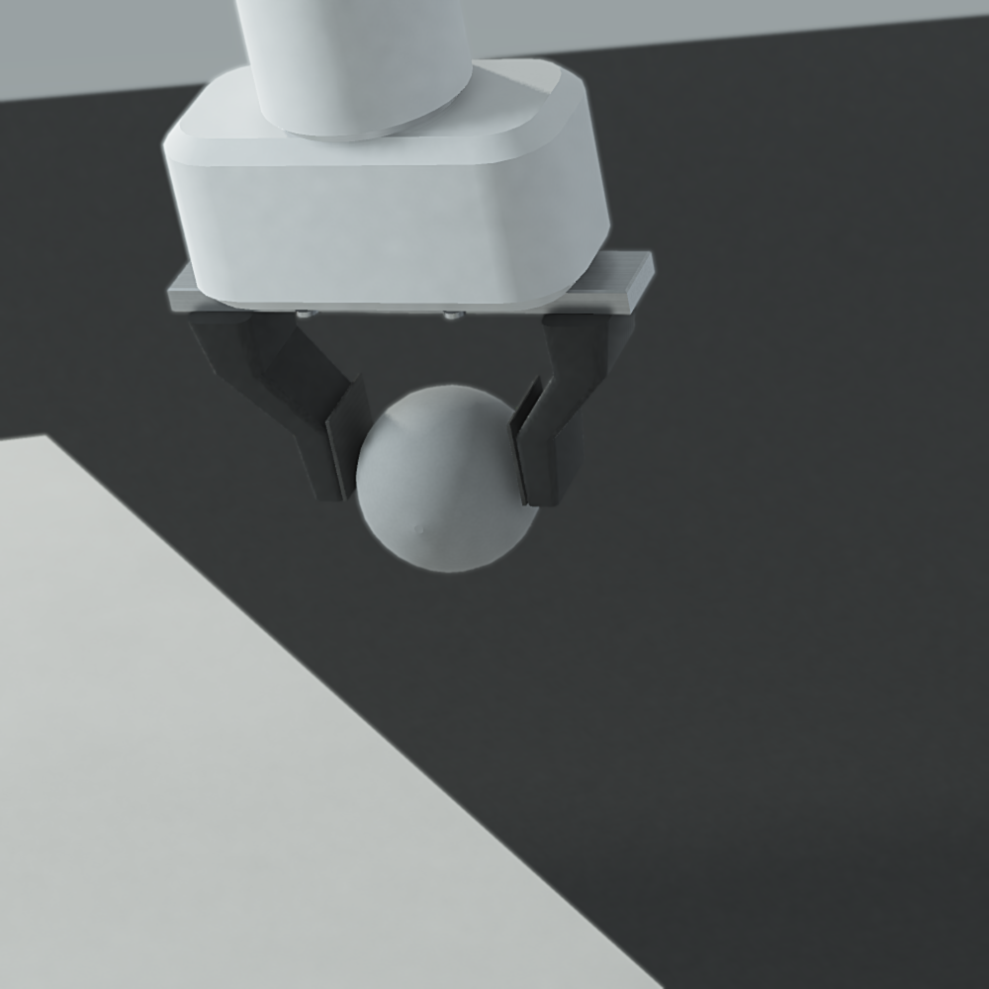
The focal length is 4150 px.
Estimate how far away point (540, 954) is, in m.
1.121
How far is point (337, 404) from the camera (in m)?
0.916
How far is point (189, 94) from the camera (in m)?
5.848
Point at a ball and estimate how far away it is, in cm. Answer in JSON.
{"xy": [443, 480], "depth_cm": 90.0}
